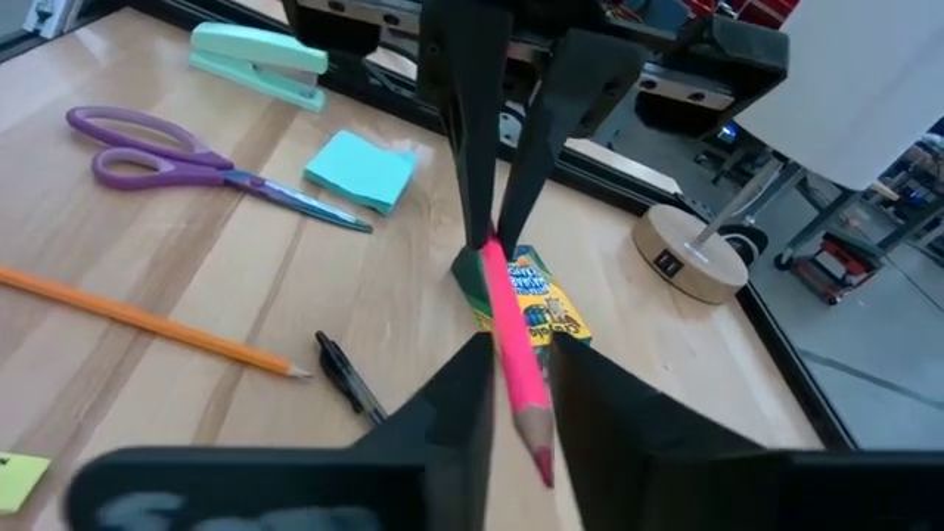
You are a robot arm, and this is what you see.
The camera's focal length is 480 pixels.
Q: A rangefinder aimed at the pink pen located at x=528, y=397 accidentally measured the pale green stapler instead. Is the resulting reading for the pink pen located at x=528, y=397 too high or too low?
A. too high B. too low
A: A
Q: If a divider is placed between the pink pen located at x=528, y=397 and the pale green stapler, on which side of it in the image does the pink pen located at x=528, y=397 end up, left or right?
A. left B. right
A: B
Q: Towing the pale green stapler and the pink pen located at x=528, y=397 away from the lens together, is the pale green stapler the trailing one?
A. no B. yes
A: A
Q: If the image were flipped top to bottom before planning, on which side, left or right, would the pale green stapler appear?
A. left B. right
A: A
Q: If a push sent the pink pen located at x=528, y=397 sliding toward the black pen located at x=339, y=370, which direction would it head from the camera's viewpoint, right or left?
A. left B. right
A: A
